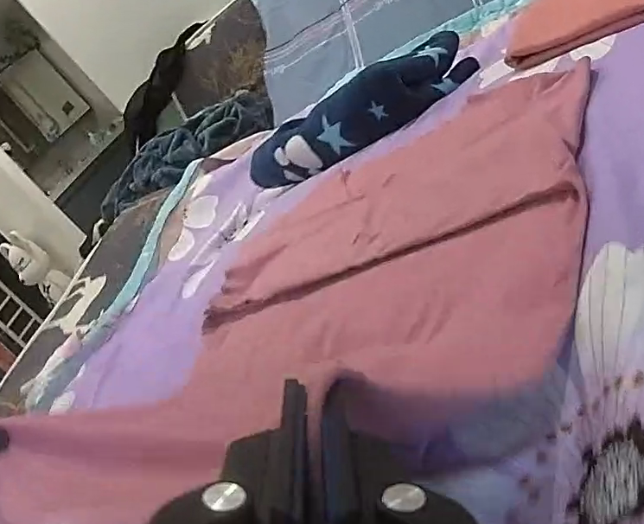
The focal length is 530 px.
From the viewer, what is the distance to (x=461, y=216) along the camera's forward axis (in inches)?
15.59

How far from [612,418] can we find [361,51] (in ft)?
3.681

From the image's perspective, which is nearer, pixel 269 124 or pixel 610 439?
pixel 610 439

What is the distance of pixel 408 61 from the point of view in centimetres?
64.7

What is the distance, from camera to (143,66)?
1.967 m

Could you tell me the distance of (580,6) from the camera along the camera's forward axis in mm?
499

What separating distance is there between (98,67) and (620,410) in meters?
2.351

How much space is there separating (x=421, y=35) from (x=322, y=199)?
0.650 m

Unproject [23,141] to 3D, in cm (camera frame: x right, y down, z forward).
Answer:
(-251.6, -101.8, 391.3)

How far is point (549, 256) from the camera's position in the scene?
0.302m

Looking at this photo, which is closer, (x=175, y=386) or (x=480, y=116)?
(x=480, y=116)

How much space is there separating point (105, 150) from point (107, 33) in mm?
1630

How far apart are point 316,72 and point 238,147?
11.55 inches

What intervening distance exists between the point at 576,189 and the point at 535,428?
6.36 inches

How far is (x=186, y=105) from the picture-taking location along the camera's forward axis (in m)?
1.705

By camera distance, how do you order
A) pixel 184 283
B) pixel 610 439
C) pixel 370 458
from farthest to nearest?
pixel 184 283, pixel 610 439, pixel 370 458

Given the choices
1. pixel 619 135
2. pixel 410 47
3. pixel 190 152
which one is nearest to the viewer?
pixel 619 135

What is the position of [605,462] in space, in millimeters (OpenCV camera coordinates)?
(124, 87, 196)

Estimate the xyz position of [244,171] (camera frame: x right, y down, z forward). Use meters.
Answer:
(-0.160, -0.187, 1.081)

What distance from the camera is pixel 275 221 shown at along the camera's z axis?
0.685 meters

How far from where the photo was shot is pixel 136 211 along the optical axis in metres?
1.319

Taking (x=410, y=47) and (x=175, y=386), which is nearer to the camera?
(x=175, y=386)

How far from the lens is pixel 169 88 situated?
1.704 m
